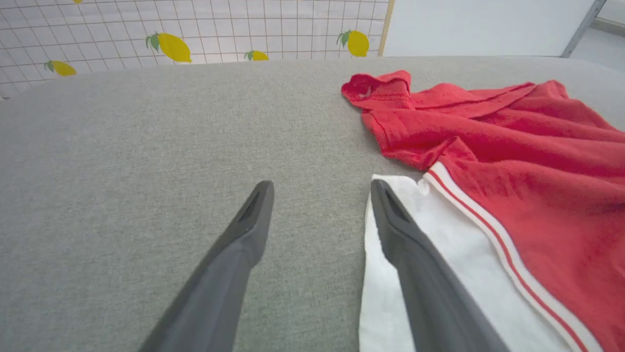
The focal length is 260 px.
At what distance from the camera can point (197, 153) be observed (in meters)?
0.22

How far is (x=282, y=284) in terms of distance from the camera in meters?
0.15

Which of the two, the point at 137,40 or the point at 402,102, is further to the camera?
the point at 137,40

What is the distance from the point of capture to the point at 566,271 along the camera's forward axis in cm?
14.4

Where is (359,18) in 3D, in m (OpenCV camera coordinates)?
(0.154, -0.520, 0.821)

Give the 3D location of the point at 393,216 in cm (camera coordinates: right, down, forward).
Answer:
(2.8, 1.4, 9.0)

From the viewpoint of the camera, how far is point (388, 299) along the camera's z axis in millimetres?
144

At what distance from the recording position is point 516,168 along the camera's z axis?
0.18 meters

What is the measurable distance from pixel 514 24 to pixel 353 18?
0.89 meters

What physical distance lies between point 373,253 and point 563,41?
184.1 cm

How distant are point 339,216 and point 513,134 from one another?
0.504ft

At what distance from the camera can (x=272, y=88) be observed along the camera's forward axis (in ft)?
1.00

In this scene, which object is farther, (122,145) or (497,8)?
(497,8)

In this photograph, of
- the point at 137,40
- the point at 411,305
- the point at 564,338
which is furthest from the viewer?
the point at 137,40

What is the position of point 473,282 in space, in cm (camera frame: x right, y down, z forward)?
(9.3, 6.2, 14.6)

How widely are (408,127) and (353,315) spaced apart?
0.15 m

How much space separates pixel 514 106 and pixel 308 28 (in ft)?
2.40

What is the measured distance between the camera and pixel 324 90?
12.13 inches

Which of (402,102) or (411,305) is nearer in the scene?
(411,305)

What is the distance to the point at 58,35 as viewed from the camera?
0.68m

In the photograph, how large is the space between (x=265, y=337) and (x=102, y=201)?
5.99 inches

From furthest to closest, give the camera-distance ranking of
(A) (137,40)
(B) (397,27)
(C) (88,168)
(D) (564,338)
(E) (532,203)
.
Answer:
1. (B) (397,27)
2. (A) (137,40)
3. (C) (88,168)
4. (E) (532,203)
5. (D) (564,338)

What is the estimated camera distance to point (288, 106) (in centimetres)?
27.7
